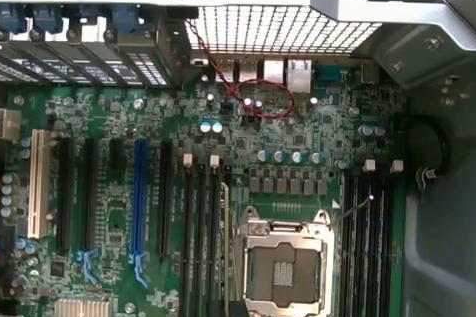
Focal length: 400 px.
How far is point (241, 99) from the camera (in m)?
0.314
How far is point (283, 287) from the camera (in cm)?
30.8
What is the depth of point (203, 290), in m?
0.312
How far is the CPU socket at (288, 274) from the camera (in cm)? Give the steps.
True size ≈ 7.0 cm
Endpoints: (243, 272), (332, 276)
Size in pixels = sqrt((332 - 243)^2 + (276 - 272)^2) = 89 px
Distance = focal length * true size / size in pixels = 400 * 7.0 / 89 = 31.5 cm
